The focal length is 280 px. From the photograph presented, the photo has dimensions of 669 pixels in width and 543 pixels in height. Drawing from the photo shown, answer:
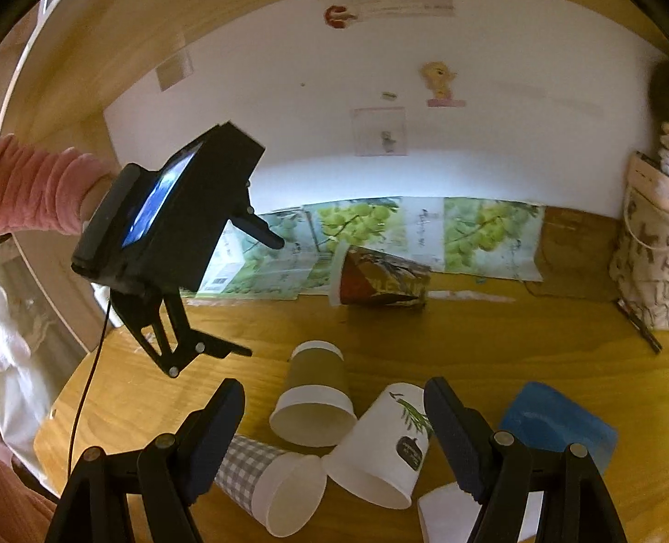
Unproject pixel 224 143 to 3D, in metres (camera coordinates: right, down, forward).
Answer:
(-0.058, -0.070, 0.133)

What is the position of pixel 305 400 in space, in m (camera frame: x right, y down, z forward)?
(-0.022, 0.094, 0.193)

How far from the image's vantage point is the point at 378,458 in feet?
0.474

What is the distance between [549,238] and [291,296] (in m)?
0.405

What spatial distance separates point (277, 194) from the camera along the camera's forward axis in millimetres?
436

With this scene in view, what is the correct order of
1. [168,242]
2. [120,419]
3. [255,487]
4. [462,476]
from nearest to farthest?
1. [462,476]
2. [168,242]
3. [255,487]
4. [120,419]

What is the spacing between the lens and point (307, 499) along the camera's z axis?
0.519 feet

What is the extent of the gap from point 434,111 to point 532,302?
0.277 m

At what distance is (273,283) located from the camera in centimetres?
45.1

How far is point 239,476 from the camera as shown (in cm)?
14.9

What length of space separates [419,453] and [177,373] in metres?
0.181

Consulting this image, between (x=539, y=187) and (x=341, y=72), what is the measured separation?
306mm

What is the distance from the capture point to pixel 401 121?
12.88 inches

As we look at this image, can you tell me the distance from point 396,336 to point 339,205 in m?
0.214

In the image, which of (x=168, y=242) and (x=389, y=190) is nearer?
(x=168, y=242)

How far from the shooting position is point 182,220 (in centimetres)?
11.4

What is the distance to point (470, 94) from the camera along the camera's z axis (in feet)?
0.909

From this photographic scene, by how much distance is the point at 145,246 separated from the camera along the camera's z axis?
0.102 metres

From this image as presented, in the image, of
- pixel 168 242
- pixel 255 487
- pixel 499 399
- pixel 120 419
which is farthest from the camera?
pixel 120 419

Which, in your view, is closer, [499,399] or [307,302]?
[499,399]

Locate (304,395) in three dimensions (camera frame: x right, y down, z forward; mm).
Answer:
(-23, 92, 196)

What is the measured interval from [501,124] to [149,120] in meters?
0.578
